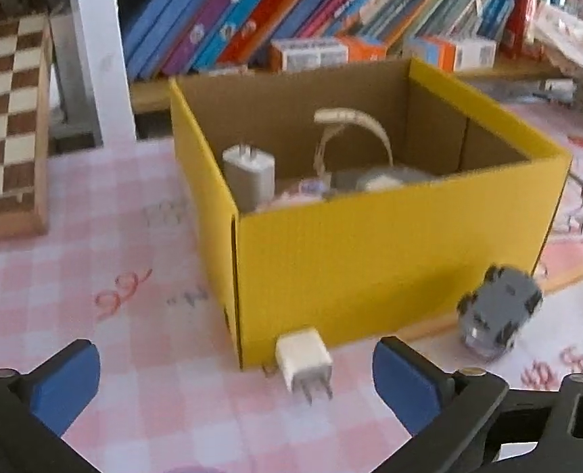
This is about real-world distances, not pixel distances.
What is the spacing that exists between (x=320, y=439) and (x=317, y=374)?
0.130ft

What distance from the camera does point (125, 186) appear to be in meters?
0.48

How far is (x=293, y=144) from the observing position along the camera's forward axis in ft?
1.55

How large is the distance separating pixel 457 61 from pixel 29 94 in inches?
22.07

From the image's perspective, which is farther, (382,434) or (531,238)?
(531,238)

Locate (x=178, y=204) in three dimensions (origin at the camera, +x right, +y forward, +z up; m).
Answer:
(-0.105, 0.460, 0.030)

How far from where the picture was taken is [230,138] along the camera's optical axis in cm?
44.5

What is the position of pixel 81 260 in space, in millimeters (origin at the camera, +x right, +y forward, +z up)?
(-173, 391, -21)

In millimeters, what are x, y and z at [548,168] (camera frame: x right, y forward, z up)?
(172, 303, 44)

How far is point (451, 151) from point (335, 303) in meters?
0.22

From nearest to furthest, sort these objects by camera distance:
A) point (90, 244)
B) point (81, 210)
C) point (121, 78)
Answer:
1. point (90, 244)
2. point (81, 210)
3. point (121, 78)

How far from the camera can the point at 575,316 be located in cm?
35.1

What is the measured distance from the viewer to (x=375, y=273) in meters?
0.30

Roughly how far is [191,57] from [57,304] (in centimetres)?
38.8

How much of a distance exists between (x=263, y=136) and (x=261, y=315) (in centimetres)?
21.9

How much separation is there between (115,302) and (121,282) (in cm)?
2.1

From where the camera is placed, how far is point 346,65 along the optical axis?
0.44 m

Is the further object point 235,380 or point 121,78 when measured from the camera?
point 121,78

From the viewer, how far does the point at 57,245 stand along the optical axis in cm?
40.5

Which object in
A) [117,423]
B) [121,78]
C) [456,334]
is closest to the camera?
[117,423]

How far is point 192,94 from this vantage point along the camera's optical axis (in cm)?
41.1

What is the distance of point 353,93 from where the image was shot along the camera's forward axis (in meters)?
0.46

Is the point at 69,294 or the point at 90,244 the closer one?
the point at 69,294
